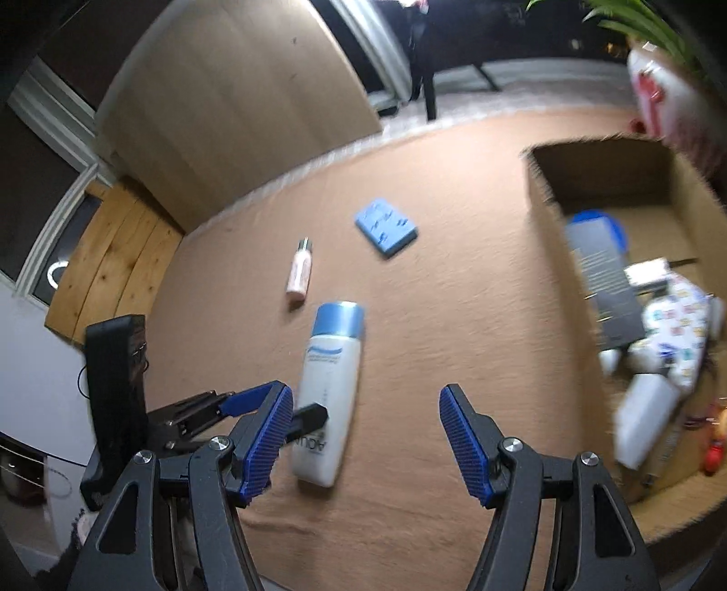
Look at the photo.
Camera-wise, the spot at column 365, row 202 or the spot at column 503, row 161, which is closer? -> The spot at column 503, row 161.
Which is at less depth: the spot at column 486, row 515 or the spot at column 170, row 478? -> The spot at column 170, row 478.
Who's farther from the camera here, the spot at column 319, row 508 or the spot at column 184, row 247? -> The spot at column 184, row 247.
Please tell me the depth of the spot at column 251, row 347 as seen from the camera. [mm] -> 298 millimetres.
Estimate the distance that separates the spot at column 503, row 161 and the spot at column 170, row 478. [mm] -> 353 millimetres.
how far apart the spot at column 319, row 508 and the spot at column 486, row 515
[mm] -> 128 millimetres.
